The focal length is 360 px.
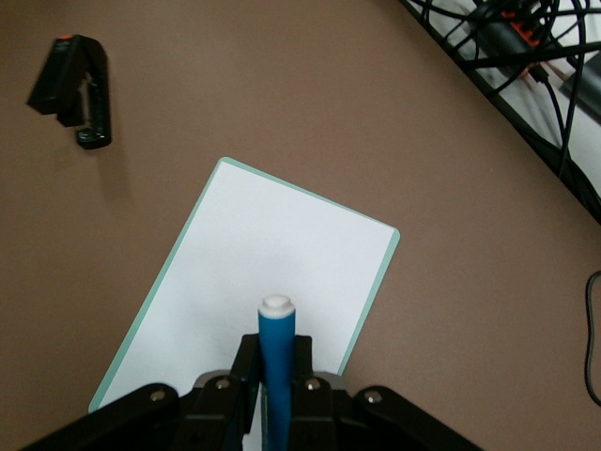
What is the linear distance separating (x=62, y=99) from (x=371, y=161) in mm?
327

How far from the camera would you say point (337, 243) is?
1.276ft

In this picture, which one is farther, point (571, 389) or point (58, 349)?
point (58, 349)

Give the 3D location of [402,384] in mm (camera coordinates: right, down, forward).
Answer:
(98, 155, 355)

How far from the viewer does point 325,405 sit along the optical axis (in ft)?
0.351

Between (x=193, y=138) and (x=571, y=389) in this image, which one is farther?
(x=193, y=138)

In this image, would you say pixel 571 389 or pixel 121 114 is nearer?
pixel 571 389

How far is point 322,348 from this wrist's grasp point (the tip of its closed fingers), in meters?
0.214

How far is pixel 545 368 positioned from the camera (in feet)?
1.145

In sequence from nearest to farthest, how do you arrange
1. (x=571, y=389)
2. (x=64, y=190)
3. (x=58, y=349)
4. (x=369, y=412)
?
(x=369, y=412)
(x=571, y=389)
(x=58, y=349)
(x=64, y=190)

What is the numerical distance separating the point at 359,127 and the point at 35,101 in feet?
1.095

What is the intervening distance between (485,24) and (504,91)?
3.04 inches

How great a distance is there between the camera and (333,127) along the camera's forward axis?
0.421 metres

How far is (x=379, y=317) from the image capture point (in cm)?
37.1

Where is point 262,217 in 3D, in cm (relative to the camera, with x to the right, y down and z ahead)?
(-4.4, -1.1, 40.1)

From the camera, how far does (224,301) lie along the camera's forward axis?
0.384 metres

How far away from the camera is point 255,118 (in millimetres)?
430

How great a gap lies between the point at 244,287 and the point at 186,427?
29.6 cm

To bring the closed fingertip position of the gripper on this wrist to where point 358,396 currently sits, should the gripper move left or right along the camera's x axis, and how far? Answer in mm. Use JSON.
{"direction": "right", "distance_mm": 28}

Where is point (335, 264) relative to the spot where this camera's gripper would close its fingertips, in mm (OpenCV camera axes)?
(46, -20, 220)

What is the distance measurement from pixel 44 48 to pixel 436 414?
25.18 inches

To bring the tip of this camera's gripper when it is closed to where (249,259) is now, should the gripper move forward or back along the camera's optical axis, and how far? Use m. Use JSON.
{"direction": "forward", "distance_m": 0.228}

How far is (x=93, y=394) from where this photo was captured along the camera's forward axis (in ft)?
1.227

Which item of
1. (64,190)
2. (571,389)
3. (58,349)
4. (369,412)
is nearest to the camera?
(369,412)

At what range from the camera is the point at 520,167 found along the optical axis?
0.394m

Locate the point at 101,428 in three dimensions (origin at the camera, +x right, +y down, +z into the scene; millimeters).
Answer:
(-54, 54, 96)

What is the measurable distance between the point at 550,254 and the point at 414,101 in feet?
0.722
